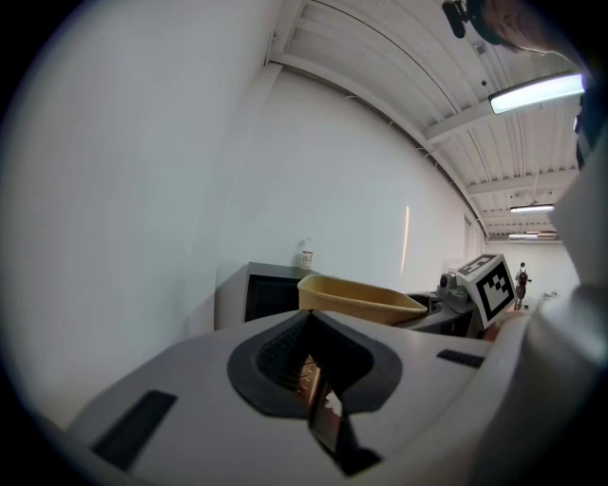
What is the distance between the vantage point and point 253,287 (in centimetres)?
46.2

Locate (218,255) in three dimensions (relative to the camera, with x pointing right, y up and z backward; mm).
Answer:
(-498, -82, -737)

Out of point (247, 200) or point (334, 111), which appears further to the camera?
point (334, 111)

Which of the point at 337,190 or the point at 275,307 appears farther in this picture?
the point at 337,190

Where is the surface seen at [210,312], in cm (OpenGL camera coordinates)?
(-52.4, -39.0, -64.7)

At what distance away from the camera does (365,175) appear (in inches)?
43.16

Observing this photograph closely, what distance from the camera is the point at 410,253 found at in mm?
1318

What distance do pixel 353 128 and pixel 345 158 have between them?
39.4 cm

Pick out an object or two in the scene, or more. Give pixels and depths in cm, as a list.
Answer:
- container [357, 301]: 13.5 cm

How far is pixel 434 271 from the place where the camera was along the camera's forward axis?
1.54m

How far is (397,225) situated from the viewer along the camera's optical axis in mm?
1233

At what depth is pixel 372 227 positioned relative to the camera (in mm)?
1118

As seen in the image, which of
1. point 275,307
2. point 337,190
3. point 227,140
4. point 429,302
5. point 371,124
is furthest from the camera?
point 371,124

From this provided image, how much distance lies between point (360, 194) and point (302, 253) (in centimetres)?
67.9

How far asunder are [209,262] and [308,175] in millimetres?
811

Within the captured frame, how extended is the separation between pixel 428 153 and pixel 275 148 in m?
2.10

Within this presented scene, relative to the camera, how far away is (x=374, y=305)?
13.1 cm

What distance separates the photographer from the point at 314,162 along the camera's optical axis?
941 mm
